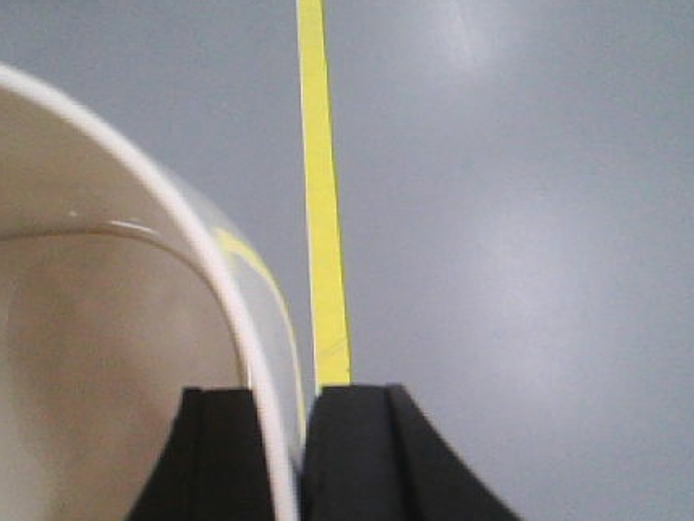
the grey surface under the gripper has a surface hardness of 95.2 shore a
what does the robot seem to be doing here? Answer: it seems to be gripping something by its rim, maybe to move it.
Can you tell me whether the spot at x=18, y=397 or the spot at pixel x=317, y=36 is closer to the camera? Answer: the spot at x=18, y=397
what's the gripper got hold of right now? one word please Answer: cup
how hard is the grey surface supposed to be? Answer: it's 95.2 shore a.
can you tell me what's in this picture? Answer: a pale cup with some brownish liquid in it is at the dark gripper fingers, above a shiny grey surface with a yellow stripe.
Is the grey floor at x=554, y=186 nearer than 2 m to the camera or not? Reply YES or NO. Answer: YES
